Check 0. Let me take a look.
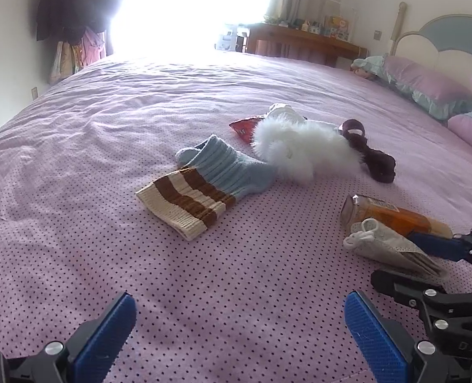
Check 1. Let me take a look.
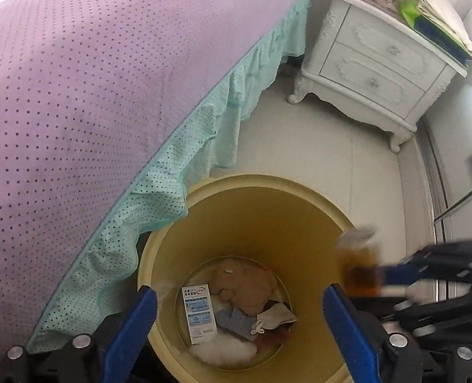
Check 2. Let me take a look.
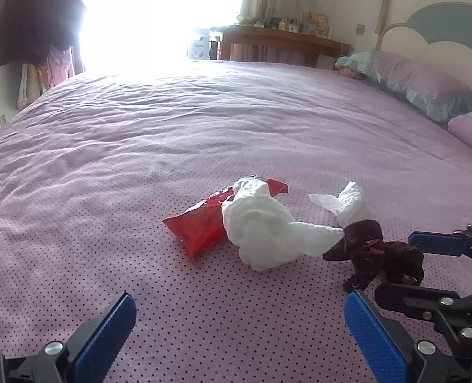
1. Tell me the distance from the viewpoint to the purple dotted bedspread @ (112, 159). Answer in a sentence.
The camera is separated from the purple dotted bedspread @ (112, 159) by 30cm.
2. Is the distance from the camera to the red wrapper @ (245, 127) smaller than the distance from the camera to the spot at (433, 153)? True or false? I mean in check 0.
True.
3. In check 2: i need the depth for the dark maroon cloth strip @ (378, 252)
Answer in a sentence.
Judging by eye, the dark maroon cloth strip @ (378, 252) is 14cm from the camera.
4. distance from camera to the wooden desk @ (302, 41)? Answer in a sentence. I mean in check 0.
The depth of the wooden desk @ (302, 41) is 185cm.
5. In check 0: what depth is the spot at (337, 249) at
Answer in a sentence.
The spot at (337, 249) sits 19cm from the camera.
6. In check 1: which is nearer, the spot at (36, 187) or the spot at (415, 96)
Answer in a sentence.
Between the spot at (36, 187) and the spot at (415, 96), the lens is nearest to the spot at (36, 187).
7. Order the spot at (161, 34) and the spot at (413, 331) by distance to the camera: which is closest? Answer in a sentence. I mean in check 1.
Comparing how far the spot at (161, 34) and the spot at (413, 331) are from the camera, the nearer is the spot at (413, 331).
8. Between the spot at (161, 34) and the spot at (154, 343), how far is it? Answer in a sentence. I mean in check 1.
The distance from the spot at (154, 343) to the spot at (161, 34) is 25cm.
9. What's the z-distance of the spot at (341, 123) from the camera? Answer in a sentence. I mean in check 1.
The spot at (341, 123) lies at roughly 89cm from the camera.
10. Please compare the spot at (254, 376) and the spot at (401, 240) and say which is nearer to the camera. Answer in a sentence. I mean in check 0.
Of the spot at (254, 376) and the spot at (401, 240), nearest the camera position is the spot at (254, 376).
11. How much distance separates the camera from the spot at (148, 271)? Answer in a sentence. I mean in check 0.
Seen from the camera, the spot at (148, 271) lies at a depth of 15cm.
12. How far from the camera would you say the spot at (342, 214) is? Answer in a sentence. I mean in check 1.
The distance between the lens and the spot at (342, 214) is 32cm.
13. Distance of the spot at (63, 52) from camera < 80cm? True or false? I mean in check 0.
False.
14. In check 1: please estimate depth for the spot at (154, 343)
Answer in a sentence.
The distance between the lens and the spot at (154, 343) is 20cm.
